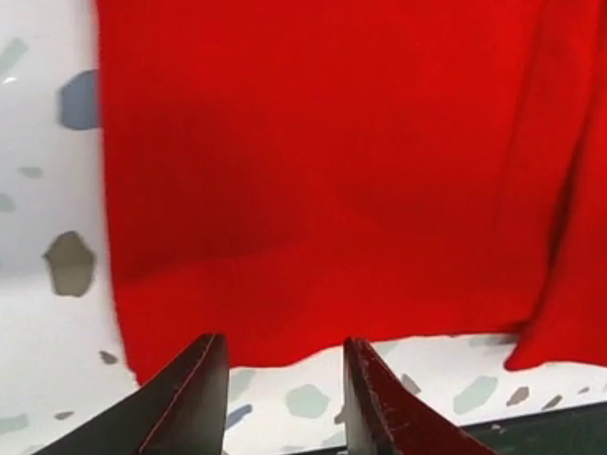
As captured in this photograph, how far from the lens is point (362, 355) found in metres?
0.125

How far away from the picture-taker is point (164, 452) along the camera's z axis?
82 millimetres

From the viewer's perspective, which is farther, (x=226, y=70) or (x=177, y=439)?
(x=226, y=70)

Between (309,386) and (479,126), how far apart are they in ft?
0.336

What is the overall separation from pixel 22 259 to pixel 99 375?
46mm

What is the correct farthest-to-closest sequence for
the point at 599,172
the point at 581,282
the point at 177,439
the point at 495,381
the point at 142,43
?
1. the point at 495,381
2. the point at 581,282
3. the point at 599,172
4. the point at 142,43
5. the point at 177,439

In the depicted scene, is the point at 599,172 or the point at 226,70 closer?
the point at 226,70

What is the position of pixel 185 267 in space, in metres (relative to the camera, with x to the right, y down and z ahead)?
(-0.032, 0.011, 0.176)

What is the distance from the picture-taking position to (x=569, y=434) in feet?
0.907

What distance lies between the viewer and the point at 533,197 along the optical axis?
0.193 meters

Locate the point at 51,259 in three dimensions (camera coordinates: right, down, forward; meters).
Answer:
(-0.064, 0.008, 0.166)

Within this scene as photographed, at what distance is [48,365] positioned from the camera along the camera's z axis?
0.183 m

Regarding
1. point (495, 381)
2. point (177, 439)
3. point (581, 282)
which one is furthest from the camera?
point (495, 381)

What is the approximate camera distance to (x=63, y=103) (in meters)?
0.146

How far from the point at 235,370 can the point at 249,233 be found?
2.06 inches

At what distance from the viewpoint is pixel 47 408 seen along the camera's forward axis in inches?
7.51

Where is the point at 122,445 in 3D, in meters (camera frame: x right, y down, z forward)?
(-0.024, 0.029, 0.084)

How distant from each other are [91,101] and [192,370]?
0.069 metres

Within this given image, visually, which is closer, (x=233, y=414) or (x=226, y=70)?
(x=226, y=70)

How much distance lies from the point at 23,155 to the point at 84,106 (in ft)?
0.061

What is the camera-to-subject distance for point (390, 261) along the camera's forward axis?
19.2 centimetres

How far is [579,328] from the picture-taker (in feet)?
0.764

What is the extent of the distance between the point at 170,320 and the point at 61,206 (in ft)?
0.150
